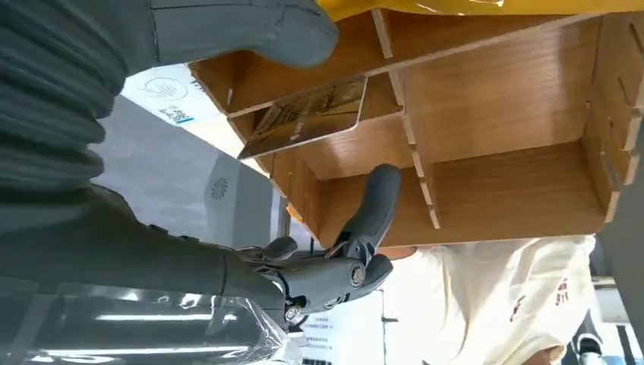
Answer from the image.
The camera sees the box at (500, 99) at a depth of 0.201 m.
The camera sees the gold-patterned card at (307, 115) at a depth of 0.146 m.
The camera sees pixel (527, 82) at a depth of 0.190 m.
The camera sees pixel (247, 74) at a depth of 0.195 m.
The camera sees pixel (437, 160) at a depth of 0.248 m.
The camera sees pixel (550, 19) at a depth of 0.125 m.
